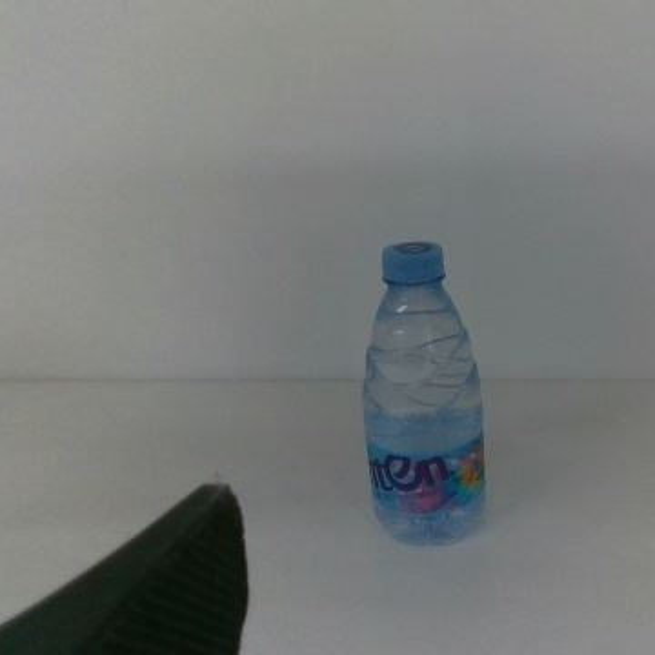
**Tell me the distance from the viewpoint to the bottle near (421, 384). A rough figure will do. Tell me briefly.**
The bottle near (421, 384) is at a depth of 17 inches.

**Relative to my gripper, is the bottle near (421, 384) on the left or the right? Tell me briefly.**
Horizontally, the bottle near (421, 384) is offset from the gripper to the left.

